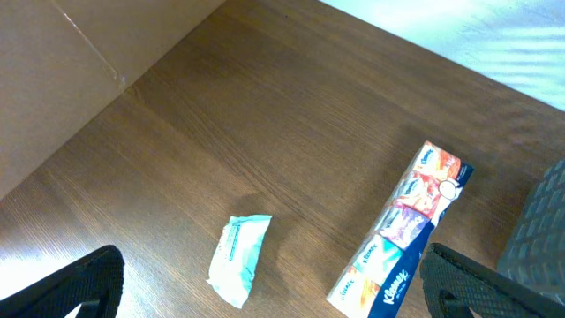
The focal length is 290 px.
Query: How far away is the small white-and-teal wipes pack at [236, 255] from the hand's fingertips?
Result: 12.4 inches
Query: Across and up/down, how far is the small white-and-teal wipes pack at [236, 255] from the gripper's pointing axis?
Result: left 2.5 inches and down 8.5 inches
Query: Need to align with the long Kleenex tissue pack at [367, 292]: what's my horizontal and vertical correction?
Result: right 4.1 inches and down 8.9 inches
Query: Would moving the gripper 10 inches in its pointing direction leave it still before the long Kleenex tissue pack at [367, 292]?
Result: no
